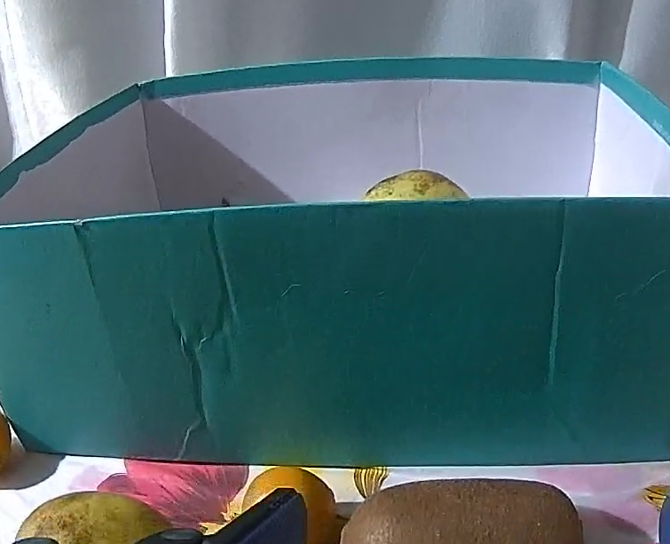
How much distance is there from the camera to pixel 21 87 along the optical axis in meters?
0.513

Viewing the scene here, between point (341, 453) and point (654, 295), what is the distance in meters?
0.123

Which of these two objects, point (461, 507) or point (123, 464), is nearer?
point (461, 507)

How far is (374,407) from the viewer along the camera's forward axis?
0.222m

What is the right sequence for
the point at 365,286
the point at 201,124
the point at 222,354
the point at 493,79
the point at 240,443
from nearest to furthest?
the point at 365,286, the point at 222,354, the point at 240,443, the point at 493,79, the point at 201,124

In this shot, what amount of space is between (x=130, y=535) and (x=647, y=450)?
0.178 m

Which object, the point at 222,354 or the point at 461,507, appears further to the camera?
the point at 222,354

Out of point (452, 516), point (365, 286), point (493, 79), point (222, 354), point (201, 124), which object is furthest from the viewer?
point (201, 124)

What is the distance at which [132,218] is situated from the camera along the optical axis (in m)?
0.198

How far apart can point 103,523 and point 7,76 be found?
50.6 cm

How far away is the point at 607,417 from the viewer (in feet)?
0.688

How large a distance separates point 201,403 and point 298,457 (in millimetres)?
42

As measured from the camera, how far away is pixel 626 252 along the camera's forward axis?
0.589 feet

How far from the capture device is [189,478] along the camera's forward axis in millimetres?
246

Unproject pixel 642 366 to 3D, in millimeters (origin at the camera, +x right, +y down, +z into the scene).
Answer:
(100, 30, 198)

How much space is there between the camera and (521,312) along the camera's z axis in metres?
0.194

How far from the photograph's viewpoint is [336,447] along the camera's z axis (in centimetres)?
23.5

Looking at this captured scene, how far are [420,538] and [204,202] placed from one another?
29.7 centimetres

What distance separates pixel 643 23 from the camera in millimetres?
428

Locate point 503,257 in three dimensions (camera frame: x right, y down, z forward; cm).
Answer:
(4.8, -0.4, 18.5)

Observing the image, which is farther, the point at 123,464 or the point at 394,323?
the point at 123,464

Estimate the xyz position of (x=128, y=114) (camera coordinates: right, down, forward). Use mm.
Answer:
(-128, -95, 381)

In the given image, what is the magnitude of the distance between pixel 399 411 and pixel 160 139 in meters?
0.262
